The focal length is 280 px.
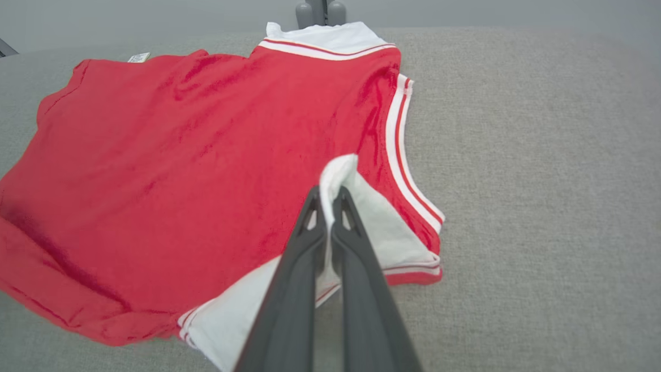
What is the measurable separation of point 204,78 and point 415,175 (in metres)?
0.247

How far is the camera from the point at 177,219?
9.20 inches

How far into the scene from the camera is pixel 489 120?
251 mm

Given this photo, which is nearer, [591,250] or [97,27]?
[591,250]

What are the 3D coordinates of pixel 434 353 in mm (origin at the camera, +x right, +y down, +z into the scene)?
(68, 109, 181)

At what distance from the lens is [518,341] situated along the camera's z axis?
0.585 feet

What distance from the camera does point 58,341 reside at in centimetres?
20.9

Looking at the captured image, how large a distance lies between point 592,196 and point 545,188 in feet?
0.120

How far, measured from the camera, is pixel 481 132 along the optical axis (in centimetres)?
24.6

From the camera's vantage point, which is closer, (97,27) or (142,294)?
(142,294)

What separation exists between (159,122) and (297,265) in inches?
11.43

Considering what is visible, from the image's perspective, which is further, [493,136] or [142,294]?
[493,136]

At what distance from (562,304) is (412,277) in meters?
0.103

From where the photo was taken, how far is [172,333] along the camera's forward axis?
20.0 cm

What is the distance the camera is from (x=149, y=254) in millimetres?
223

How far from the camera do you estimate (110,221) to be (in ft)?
0.790

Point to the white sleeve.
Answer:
[367,215]

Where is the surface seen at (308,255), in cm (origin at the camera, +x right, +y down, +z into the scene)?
(-0.6, 1.9, 7.5)
